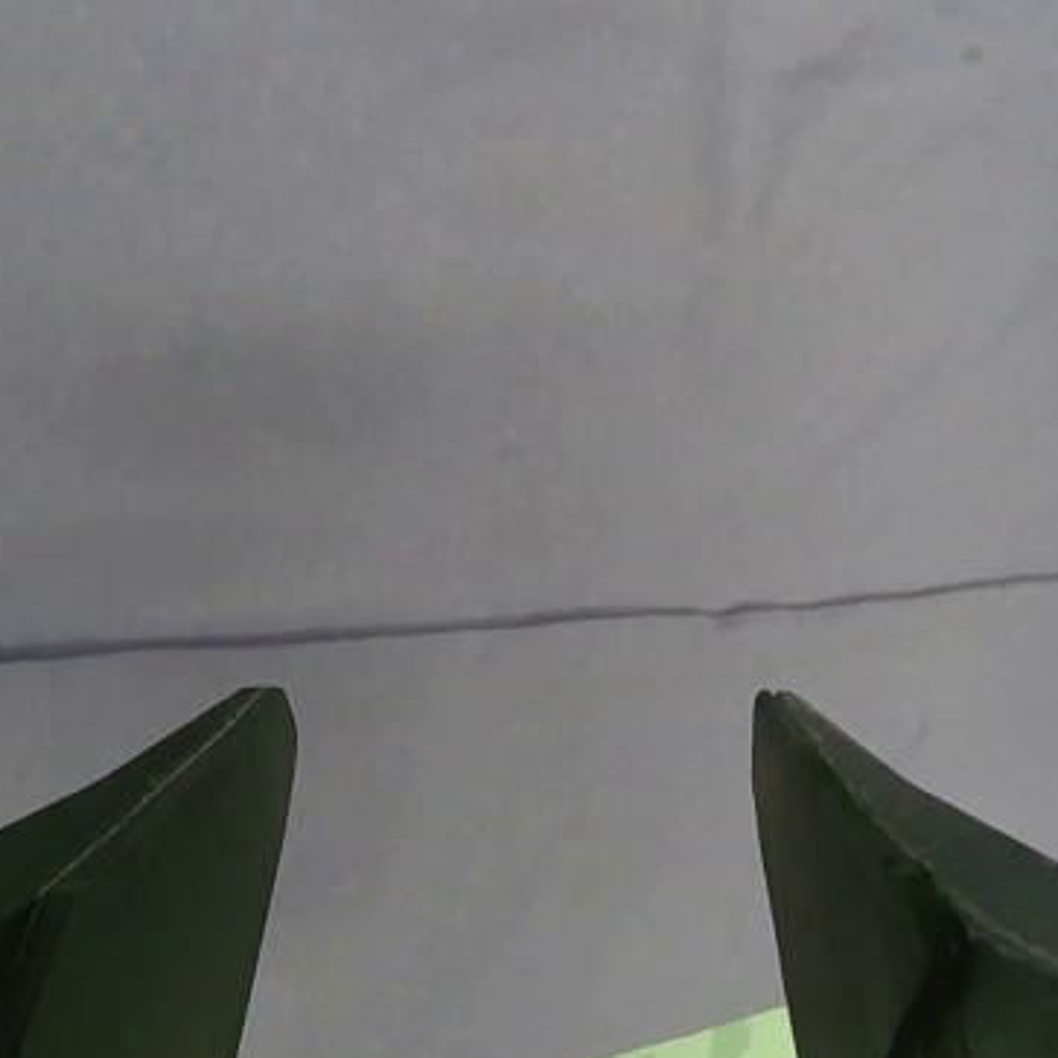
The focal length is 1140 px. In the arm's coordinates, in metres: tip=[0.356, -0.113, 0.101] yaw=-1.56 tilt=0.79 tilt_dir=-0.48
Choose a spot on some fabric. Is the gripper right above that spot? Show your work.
Fabric: at (514, 287)
Going straight down, the gripper lands at: (339, 574)
Error right in the picture ≈ 0.038 m
Error up in the picture ≈ 0.058 m
Picture right, in the arm's axes = (cos(yaw), sin(yaw)) = (cos(-1.56), sin(-1.56)) = (0.011, -1.000)
Picture up, in the arm's axes = (-sin(yaw), cos(yaw)) = (1.000, 0.011)
Move = error right * picture right + error up * picture up = 0.038 * (0.011, -1.000) + 0.058 * (1.000, 0.011) = (0.058, -0.037) m
New position = tip + move = (0.356, -0.113) + (0.058, -0.037) = (0.414, -0.150) m
Distance to move = sqrt(0.058^2 + (-0.037)^2) = 0.069 m
Lined up (within 0.02 m)? 0.069 >= 0.02, so no
